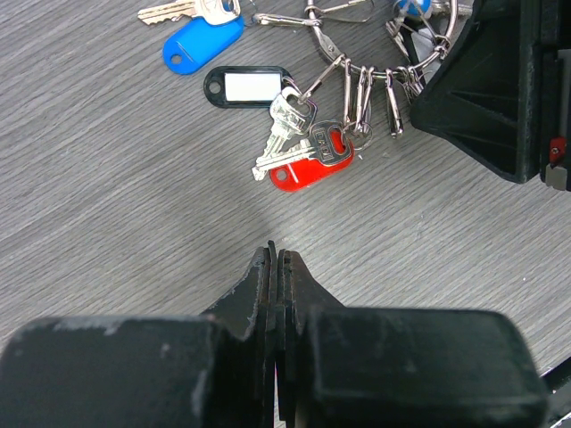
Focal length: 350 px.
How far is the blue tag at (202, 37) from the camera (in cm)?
18.8
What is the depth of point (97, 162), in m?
0.183
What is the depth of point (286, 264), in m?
0.121
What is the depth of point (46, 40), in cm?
18.0
